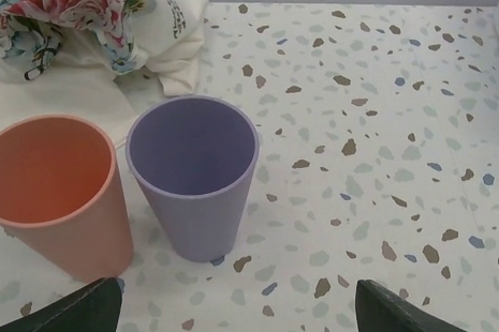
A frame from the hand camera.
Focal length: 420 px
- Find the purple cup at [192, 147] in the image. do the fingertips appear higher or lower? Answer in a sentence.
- In the image, the fingertips appear lower than the purple cup at [192, 147].
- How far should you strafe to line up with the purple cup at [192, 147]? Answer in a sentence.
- Centering the tool tip on the purple cup at [192, 147] calls for a sideways translation of 4.3 cm left.
